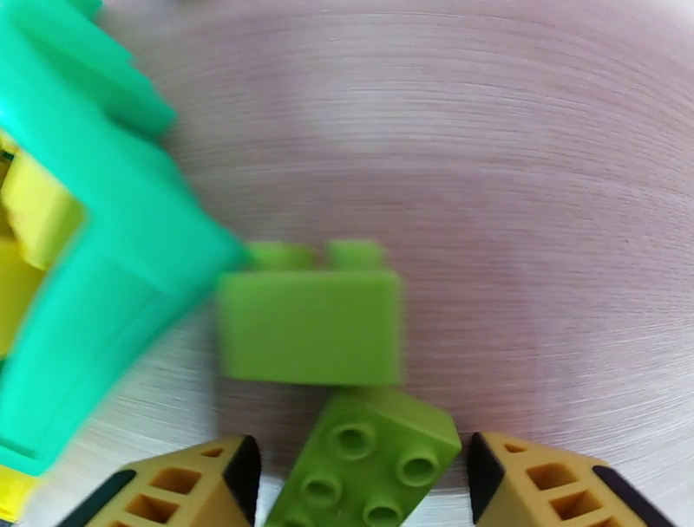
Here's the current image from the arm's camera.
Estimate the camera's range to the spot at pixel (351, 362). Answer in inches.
Roughly 2.4 inches from the viewpoint.

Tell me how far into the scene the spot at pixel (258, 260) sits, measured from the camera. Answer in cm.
Looks like 6.7 centimeters.

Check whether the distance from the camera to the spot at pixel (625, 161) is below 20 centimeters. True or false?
true

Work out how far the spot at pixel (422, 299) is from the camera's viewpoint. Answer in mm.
89 millimeters from the camera.

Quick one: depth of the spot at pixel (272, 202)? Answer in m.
Depth: 0.091 meters.

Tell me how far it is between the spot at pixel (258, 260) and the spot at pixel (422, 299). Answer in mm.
Around 42 millimeters, point to point.

